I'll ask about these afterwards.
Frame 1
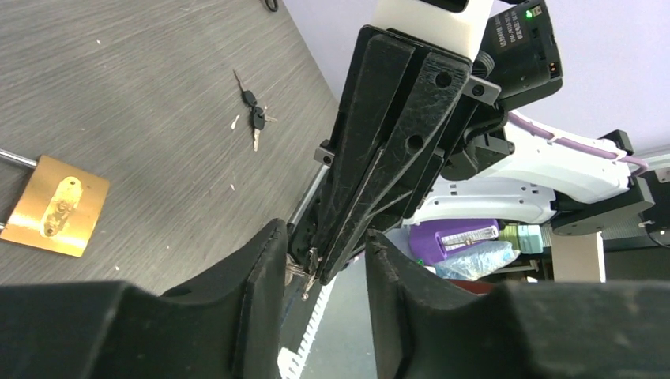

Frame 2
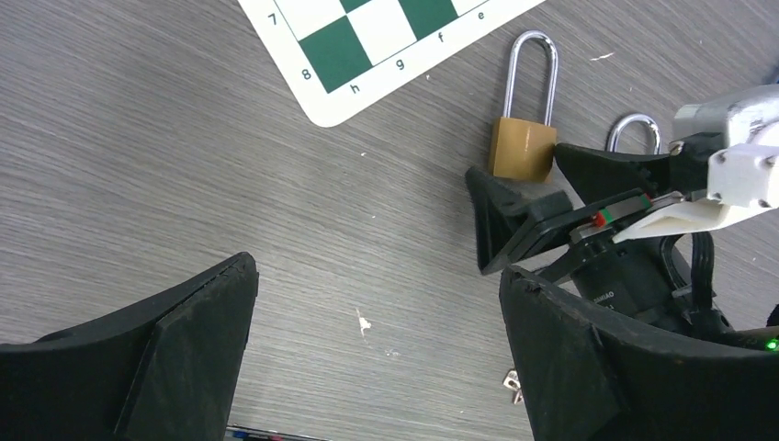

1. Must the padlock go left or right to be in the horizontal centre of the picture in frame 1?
Right
